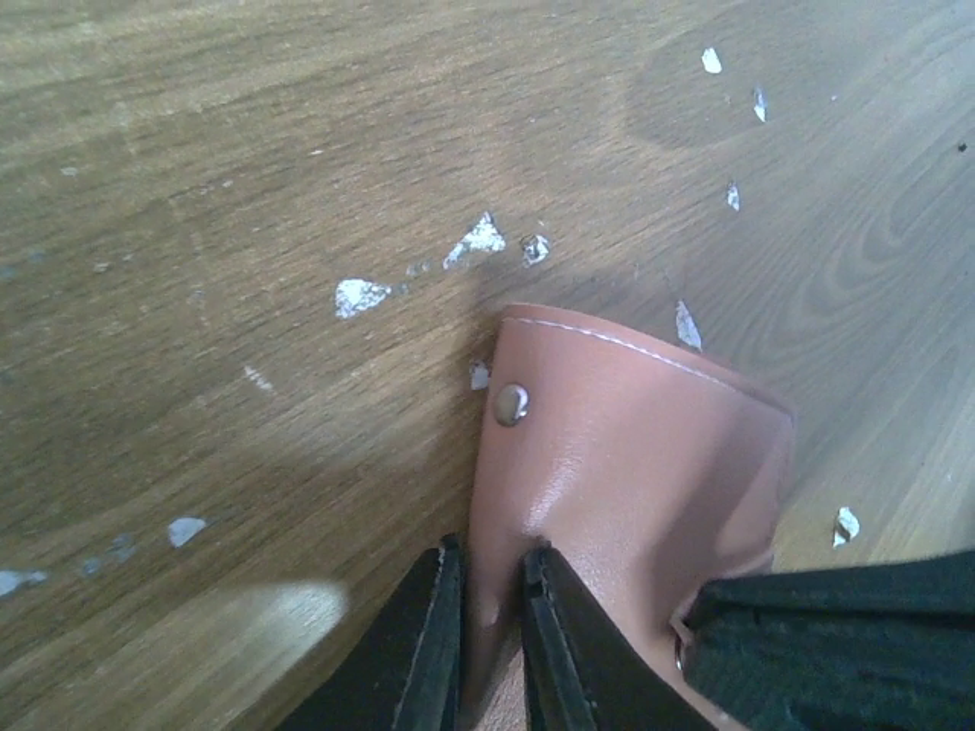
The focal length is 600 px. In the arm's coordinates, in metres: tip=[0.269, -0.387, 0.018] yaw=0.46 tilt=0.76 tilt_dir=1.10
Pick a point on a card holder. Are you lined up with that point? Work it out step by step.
Card holder: at (640, 457)
Where the gripper would land if lowered vertically: (489, 586)
Offset right in the picture ≈ 0.024 m
Offset up in the picture ≈ 0.019 m
Picture right, in the arm's axes = (cos(yaw), sin(yaw)) = (cos(0.46), sin(0.46)) = (0.896, 0.444)
Picture up, in the arm's axes = (-sin(yaw), cos(yaw)) = (-0.444, 0.896)
Move = offset right × picture right + offset up × picture up = 0.024 × (0.896, 0.444) + 0.019 × (-0.444, 0.896) = (0.013, 0.028) m
New position = tip + move = (0.269, -0.387) + (0.013, 0.028) = (0.282, -0.359) m
Length of the move = √(0.013² + 0.028²) = 0.031 m
Lined up (within 0.02 m)? 0.031 ≥ 0.02, so no
